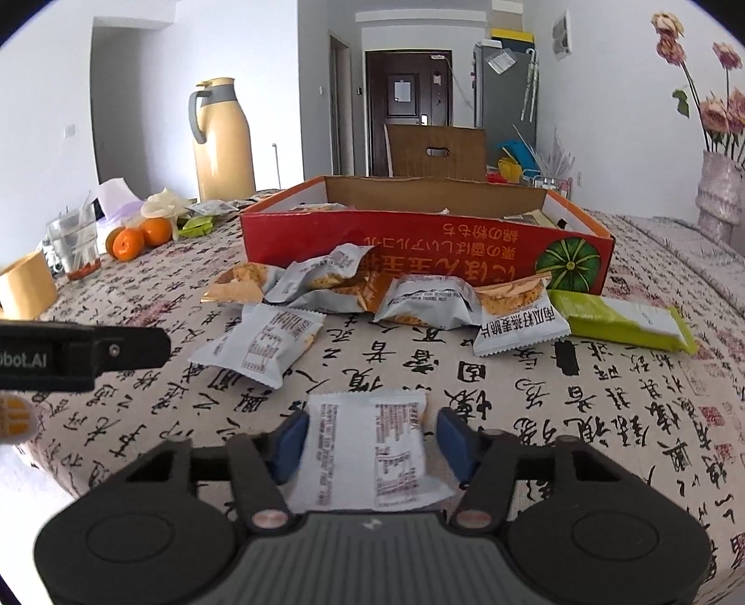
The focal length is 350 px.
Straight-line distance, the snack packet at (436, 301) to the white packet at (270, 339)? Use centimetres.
11.2
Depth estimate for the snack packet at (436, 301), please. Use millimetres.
234
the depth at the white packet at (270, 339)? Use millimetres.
201
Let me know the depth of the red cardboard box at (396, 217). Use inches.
10.1
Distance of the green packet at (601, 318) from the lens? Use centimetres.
21.3
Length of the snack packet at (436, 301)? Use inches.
2.8
